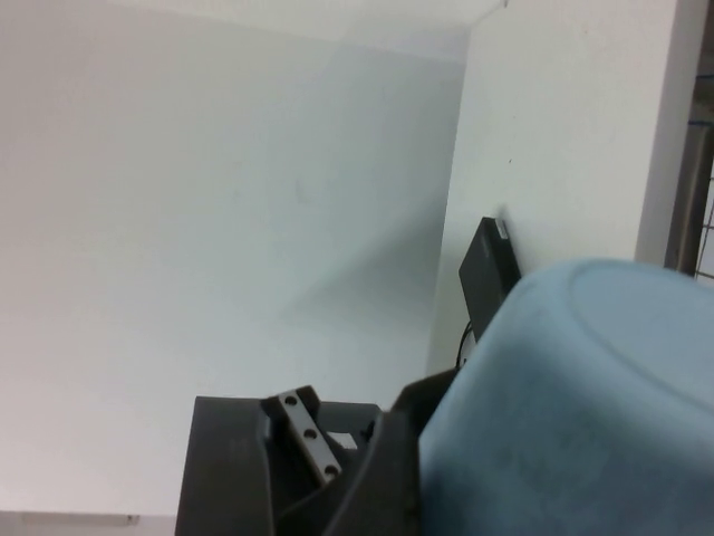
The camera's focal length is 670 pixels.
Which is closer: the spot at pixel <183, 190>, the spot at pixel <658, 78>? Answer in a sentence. That would be the spot at pixel <658, 78>.
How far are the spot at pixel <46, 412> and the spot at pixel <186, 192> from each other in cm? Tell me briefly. Somewhere around 43 cm.
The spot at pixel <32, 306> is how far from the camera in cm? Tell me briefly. 106 cm or so.
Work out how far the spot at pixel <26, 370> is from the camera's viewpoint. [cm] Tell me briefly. Estimated at 109 cm.
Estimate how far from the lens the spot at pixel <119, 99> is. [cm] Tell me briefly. Depth: 100 cm.
